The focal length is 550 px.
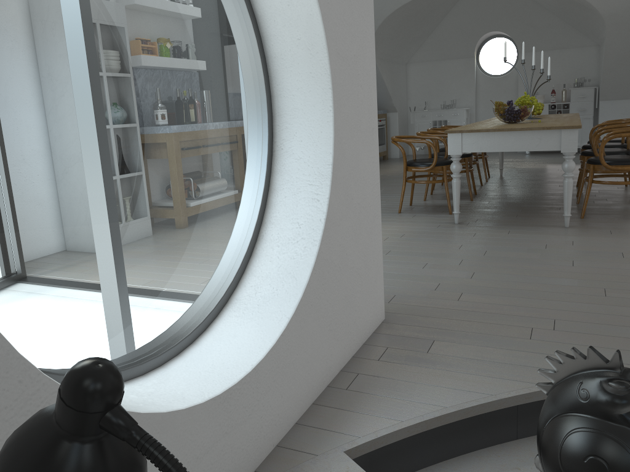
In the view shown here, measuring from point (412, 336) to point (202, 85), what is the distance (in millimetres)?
34788

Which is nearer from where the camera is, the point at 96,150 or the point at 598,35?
the point at 598,35

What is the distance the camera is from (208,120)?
116 ft

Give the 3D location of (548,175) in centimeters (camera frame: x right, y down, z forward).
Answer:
(311, -59, 726)

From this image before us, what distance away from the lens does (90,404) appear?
563 millimetres

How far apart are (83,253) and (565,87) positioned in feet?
52.4

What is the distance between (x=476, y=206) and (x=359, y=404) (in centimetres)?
384

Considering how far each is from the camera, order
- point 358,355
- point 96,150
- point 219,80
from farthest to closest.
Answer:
1. point 219,80
2. point 96,150
3. point 358,355

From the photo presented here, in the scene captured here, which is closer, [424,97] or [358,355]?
[358,355]

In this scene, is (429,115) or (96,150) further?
(96,150)

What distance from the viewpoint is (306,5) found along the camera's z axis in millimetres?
1898

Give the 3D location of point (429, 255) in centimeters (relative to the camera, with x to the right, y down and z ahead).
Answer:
(78, 25, 373)

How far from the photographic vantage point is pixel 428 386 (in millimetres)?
2000

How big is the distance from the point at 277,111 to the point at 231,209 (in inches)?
1335

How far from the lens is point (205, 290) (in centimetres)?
1756

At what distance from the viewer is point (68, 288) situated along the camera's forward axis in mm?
18177

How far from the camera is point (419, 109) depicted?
1133 centimetres

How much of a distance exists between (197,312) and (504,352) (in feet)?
52.5

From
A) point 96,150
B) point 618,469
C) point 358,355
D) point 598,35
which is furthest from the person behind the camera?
point 96,150

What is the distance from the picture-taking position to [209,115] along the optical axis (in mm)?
35284

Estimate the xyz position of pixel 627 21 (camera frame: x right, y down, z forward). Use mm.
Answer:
(4401, -2786, 7672)

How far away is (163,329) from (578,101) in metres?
28.8

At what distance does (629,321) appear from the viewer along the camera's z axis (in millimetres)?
2466
